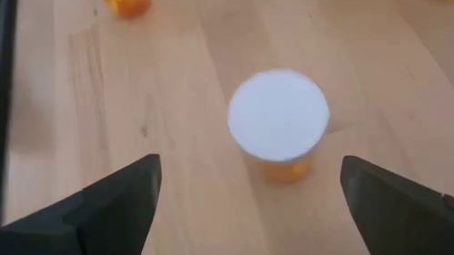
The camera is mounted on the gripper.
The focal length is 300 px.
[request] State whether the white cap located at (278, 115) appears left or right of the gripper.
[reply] Right, judging by the image.
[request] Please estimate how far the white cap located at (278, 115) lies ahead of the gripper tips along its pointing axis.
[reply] Around 1.4 inches to go.
